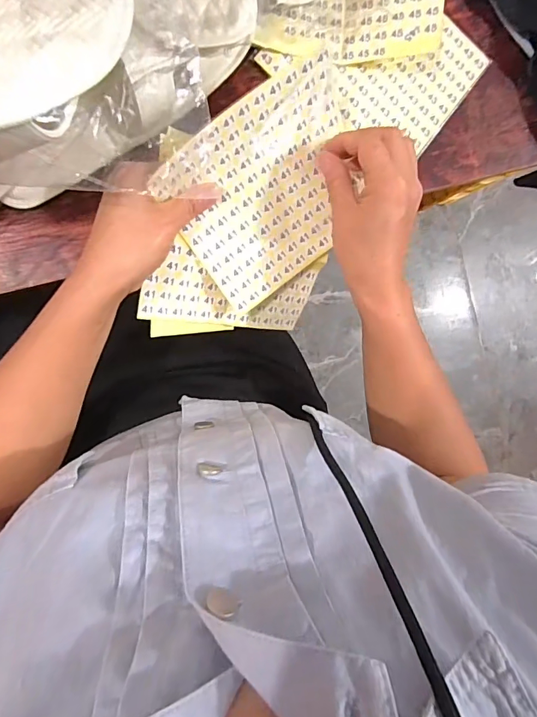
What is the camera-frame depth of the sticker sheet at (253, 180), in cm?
36.3
